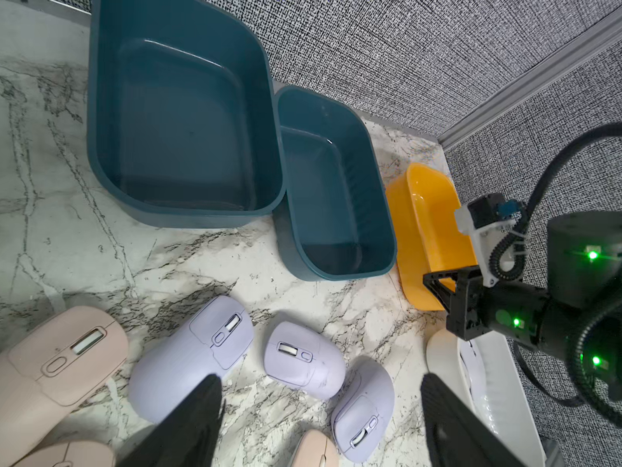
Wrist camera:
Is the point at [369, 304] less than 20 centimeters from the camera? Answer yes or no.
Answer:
no
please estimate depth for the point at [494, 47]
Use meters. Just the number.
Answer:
0.486
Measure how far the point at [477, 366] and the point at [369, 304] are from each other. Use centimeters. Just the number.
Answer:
24.1
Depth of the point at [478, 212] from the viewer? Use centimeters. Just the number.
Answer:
26.6
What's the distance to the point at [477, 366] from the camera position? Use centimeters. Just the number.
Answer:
43.9
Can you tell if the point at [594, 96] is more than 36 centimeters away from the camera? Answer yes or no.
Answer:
yes
